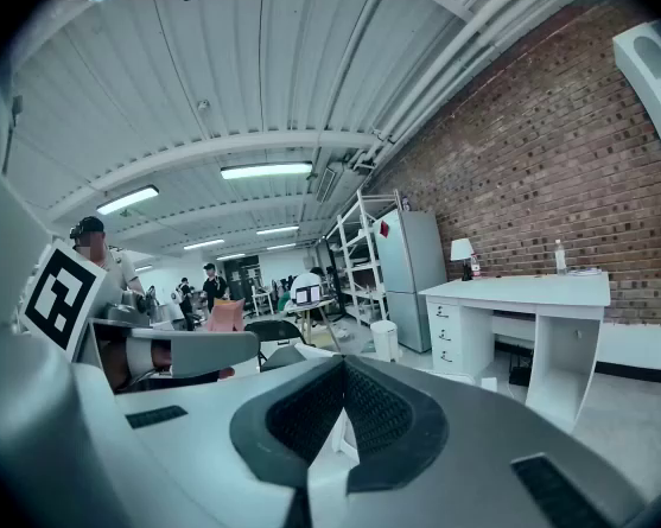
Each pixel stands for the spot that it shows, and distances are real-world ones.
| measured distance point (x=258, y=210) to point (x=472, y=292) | 4.387 m |
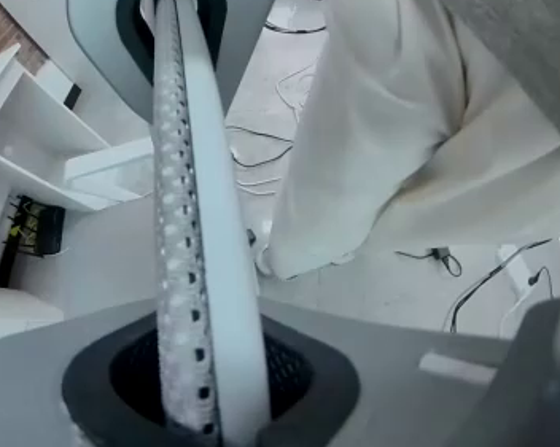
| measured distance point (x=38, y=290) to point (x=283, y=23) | 2.117 m |
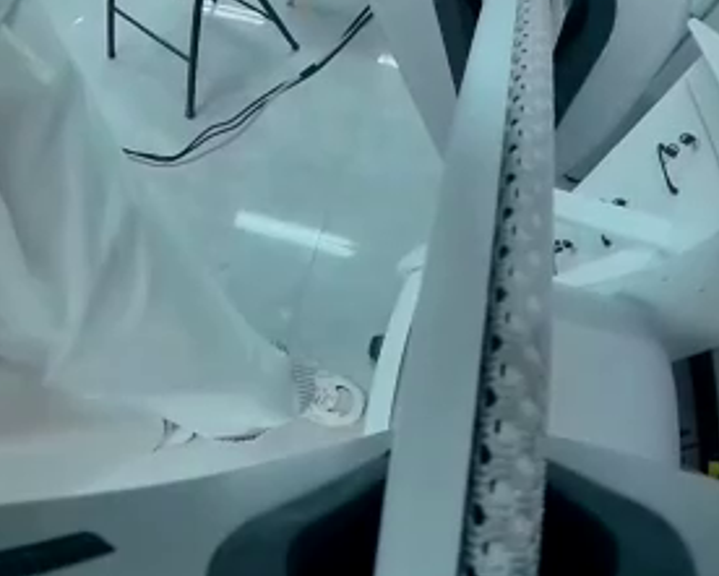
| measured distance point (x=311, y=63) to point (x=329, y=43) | 0.135 m |
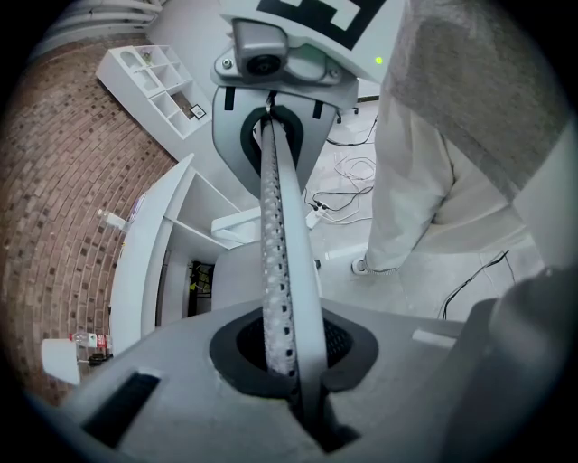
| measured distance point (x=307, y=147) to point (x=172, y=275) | 1.076 m |
